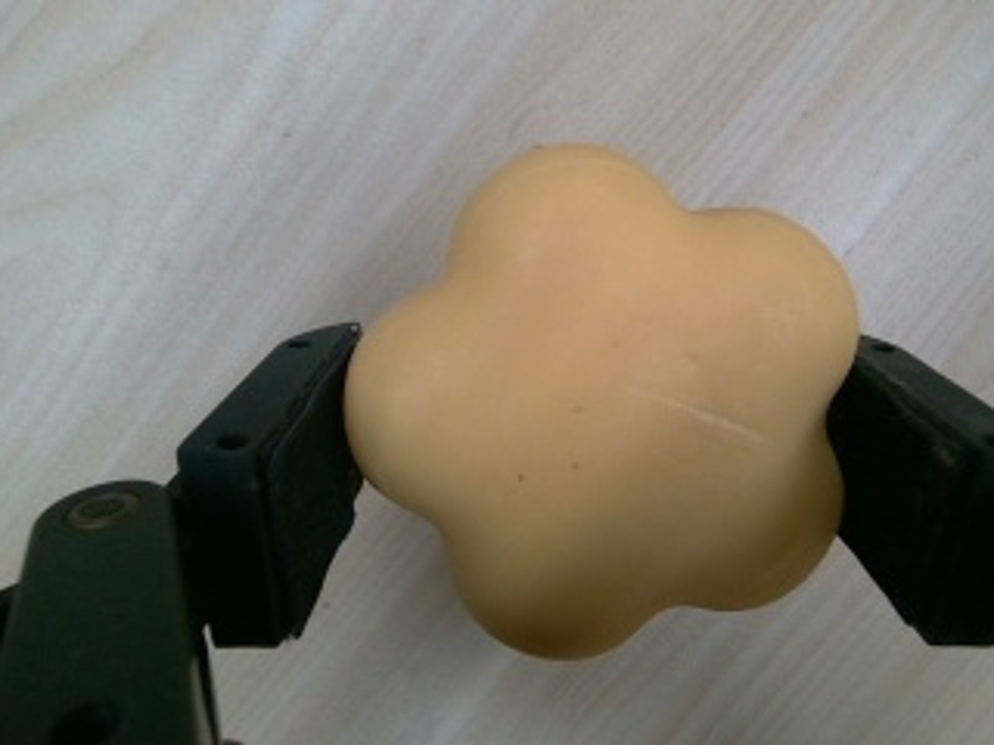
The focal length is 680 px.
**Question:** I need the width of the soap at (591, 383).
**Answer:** 6.0 cm

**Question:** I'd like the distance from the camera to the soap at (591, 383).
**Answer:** 7.8 cm

